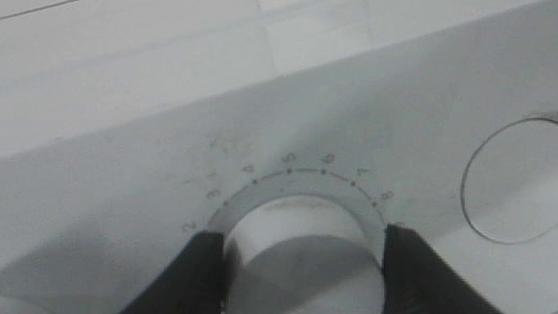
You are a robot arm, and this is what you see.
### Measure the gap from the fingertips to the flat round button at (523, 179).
6.4 centimetres

